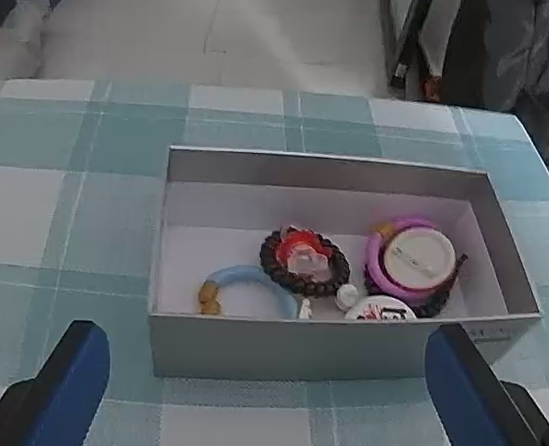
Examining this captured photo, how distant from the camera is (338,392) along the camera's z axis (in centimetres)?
25.5

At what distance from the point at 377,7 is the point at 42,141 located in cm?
142.9

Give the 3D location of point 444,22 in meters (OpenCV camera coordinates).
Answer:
(0.354, -0.410, 0.985)

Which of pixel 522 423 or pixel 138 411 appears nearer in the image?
pixel 522 423

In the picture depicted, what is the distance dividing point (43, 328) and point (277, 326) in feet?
0.415

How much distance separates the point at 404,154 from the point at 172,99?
0.177 meters

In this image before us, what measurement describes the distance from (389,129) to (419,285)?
0.158m

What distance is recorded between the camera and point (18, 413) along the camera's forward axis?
7.8 cm

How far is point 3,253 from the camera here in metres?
0.270

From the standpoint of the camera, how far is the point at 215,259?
0.292 metres

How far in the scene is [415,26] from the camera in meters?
1.063

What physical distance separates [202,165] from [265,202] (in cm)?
4.5

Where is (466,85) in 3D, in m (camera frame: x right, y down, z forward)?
(0.234, -0.165, 0.591)

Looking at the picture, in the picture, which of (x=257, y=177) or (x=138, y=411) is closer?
(x=138, y=411)

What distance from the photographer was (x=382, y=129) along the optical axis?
393 millimetres

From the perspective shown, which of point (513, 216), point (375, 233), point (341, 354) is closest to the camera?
point (341, 354)

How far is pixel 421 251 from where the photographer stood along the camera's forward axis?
29.0 centimetres

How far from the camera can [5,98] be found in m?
0.351

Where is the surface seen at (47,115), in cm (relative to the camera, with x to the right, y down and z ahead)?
(-16.3, -7.7, 34.6)

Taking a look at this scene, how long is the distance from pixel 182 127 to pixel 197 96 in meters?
0.037

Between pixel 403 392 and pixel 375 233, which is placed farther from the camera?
pixel 375 233

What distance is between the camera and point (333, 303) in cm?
28.4

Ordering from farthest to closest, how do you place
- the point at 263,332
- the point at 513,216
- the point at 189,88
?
the point at 189,88 > the point at 513,216 > the point at 263,332
